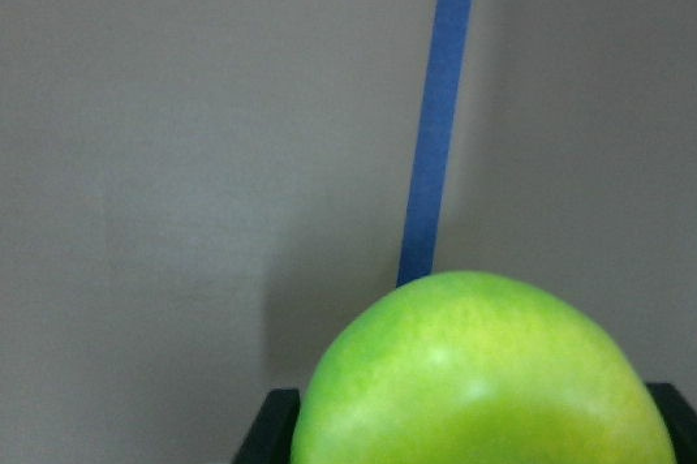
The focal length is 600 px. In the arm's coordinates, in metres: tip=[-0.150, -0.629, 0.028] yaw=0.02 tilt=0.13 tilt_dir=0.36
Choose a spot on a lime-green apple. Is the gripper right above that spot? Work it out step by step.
Lime-green apple: pixel (470, 386)
Where the gripper would land: (467, 404)
Offset right in the image ≈ -0.007 m
Offset up in the image ≈ 0.021 m
Image right, in the arm's axes = (cos(yaw), sin(yaw)) = (cos(0.02), sin(0.02)) = (1.000, 0.020)
Image up, in the arm's axes = (-sin(yaw), cos(yaw)) = (-0.020, 1.000)
Move = offset right × image right + offset up × image up = -0.007 × (1.000, 0.020) + 0.021 × (-0.020, 1.000) = (-0.007, 0.021) m
Target = tip + move = (-0.150, -0.629) + (-0.007, 0.021) = (-0.157, -0.608) m
Distance to move = √((-0.007)² + 0.021²) = 0.022 m
Lined up (within 0.02 m)? 0.022 ≥ 0.02, so no
